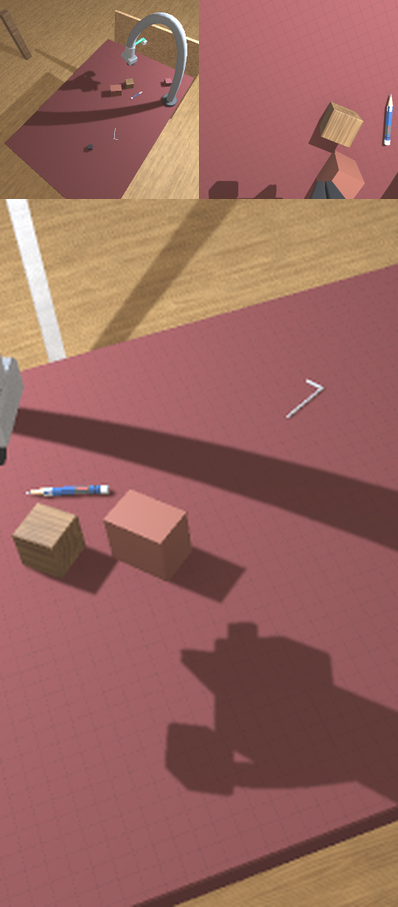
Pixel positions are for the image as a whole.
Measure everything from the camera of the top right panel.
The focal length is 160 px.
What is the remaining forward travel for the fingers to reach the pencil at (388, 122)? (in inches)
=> The approach-axis offset between the TCP and the pencil at (388, 122) is 6.3 inches.
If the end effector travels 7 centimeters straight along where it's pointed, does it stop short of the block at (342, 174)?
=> yes
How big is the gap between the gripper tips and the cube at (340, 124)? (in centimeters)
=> Right now, the cube at (340, 124) is 13.0 centimeters from the gripper tips.
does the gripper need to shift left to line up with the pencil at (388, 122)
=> no
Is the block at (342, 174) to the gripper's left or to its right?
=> The side of the gripper that the block at (342, 174) is on is the right.
